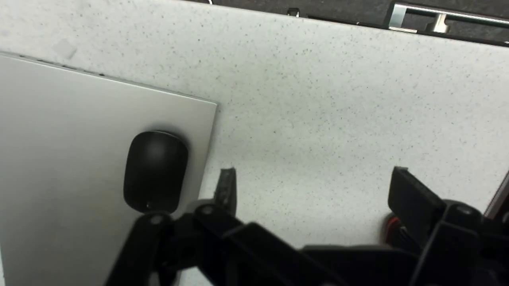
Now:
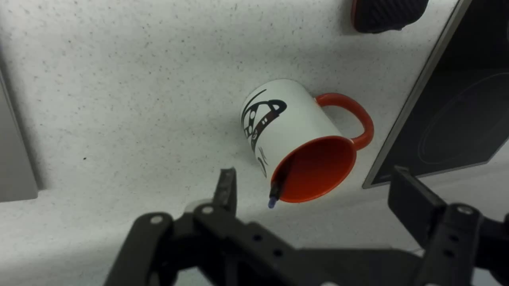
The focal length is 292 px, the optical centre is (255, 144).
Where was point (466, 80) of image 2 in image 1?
out of view
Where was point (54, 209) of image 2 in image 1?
out of view
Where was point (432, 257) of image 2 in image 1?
on the gripper
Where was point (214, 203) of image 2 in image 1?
on the gripper
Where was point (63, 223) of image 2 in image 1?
out of view
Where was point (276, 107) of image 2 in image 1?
out of view
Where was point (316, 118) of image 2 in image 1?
out of view
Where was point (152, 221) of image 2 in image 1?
on the gripper
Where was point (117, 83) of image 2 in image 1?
hidden
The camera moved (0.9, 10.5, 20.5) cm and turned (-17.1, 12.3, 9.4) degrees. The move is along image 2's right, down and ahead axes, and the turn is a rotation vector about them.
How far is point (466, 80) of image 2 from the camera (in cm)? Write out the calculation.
Same point in image 1: out of view, so can't triangulate
Depth ≈ 39.5 cm
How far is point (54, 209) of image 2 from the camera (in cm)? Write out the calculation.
Same point in image 1: out of view, so can't triangulate
Depth ≈ 31.4 cm
